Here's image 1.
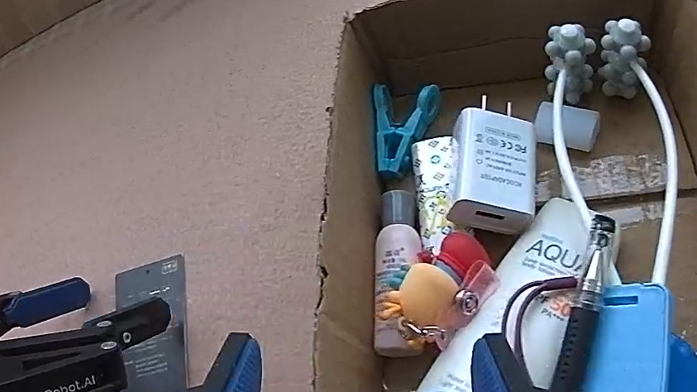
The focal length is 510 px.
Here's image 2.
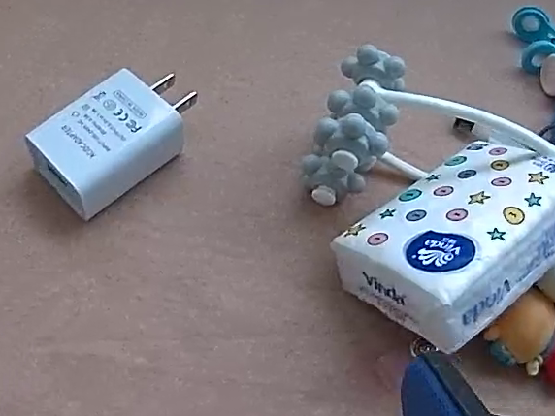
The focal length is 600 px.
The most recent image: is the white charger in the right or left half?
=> left
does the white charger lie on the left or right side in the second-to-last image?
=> right
